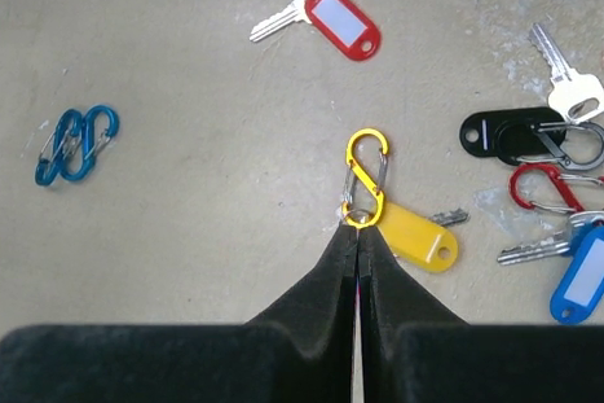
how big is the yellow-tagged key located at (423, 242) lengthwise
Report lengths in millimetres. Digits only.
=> 41
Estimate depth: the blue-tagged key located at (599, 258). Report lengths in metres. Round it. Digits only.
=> 0.22
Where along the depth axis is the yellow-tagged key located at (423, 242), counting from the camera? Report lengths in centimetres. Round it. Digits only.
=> 25
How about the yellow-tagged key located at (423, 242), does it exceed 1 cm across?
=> yep
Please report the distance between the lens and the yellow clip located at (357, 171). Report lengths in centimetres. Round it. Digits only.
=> 26
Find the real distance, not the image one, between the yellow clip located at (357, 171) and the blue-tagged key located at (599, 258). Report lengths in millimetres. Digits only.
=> 119
